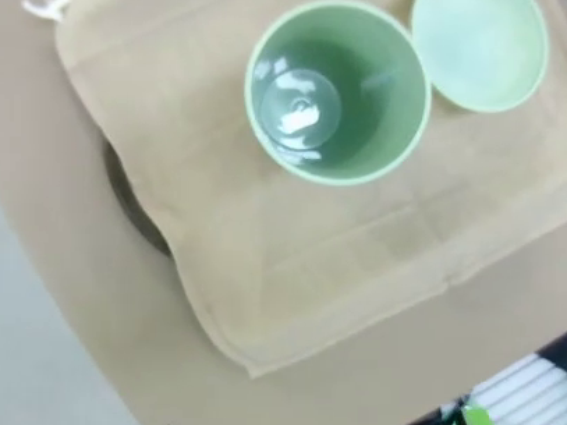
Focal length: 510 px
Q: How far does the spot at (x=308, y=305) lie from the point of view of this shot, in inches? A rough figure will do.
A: 15 in
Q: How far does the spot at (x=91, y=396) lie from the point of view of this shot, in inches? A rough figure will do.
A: 43 in
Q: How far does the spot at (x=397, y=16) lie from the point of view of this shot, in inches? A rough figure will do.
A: 15 in
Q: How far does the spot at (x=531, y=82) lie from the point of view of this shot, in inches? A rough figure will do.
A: 14 in
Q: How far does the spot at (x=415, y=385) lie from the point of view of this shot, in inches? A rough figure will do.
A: 17 in
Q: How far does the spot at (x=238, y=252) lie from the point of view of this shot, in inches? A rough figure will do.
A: 16 in
